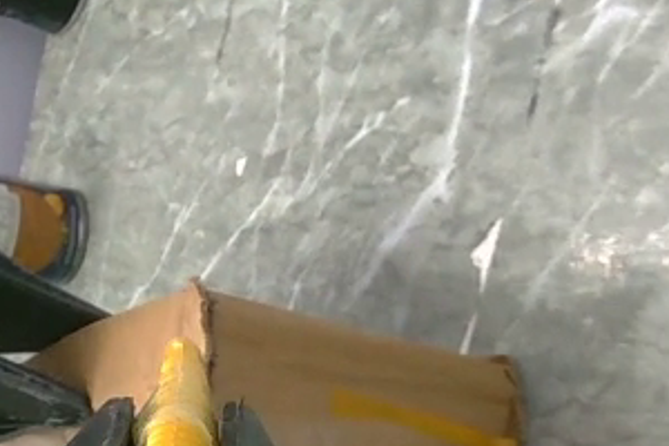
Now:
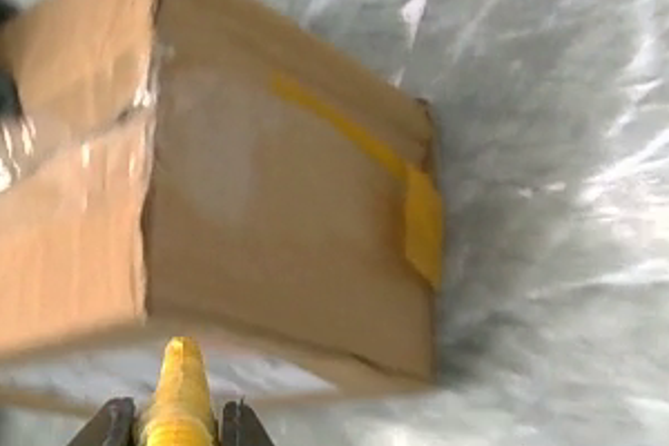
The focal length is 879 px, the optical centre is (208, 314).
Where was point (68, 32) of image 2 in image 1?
[130, 342]
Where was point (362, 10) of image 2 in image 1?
[434, 249]
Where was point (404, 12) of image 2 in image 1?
[474, 256]
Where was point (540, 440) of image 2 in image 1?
out of view
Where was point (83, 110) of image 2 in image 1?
hidden
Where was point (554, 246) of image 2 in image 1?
out of view
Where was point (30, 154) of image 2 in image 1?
out of view
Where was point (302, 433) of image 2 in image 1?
out of view
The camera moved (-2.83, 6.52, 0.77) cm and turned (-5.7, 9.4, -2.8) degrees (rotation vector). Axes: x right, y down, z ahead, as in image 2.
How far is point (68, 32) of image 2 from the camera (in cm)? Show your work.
Same point in image 1: (130, 342)
Lens distortion: small
Corrected for the turn = (130, 342) rotated by (5.7, -9.4, 2.8) degrees = (-18, 246)
Parallax in y = 246 − 32 = 214 px
Pixels from centre = 246 − 314 = -68 px
Depth = (focal length × move down − pixels from centre × move ahead) ÷ parallax = (879 × 6.52 − (-68) × 0.77) ÷ 214 = (5731.08 − (-52.36)) ÷ 214 = 5783.44 ÷ 214 = 27.0 cm
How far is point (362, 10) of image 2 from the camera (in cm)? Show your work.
Same point in image 1: (434, 249)
Lens distortion: small
Corrected for the turn = (434, 249) rotated by (5.7, -9.4, 2.8) degrees = (292, 171)
Parallax in y = 171 − 10 = 161 px
Pixels from centre = 171 − 314 = -143 px
Depth = (focal length × move down − pixels from centre × move ahead) ÷ parallax = (879 × 6.52 − (-143) × 0.77) ÷ 161 = (5731.08 − (-110.11)) ÷ 161 = 5841.19 ÷ 161 = 36.3 cm
